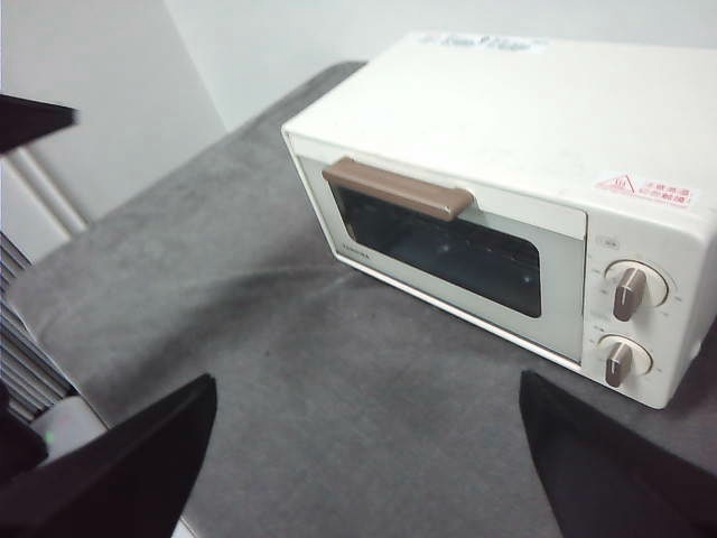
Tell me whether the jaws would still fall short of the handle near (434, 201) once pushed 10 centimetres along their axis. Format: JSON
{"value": true}
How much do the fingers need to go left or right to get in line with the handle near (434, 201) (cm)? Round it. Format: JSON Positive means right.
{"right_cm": 5}
